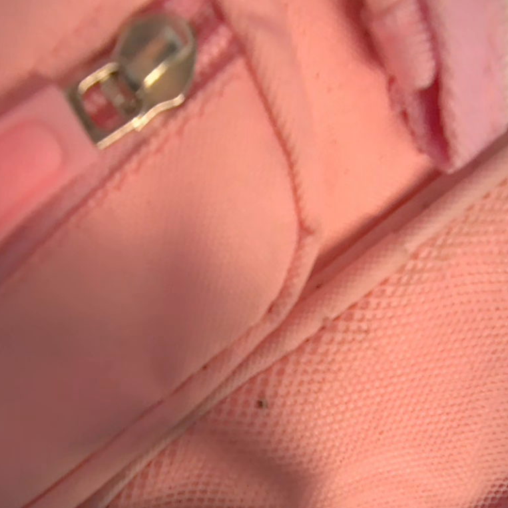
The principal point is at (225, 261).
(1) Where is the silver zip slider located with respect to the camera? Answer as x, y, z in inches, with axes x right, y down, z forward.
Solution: -0.4, -1.0, 2.4
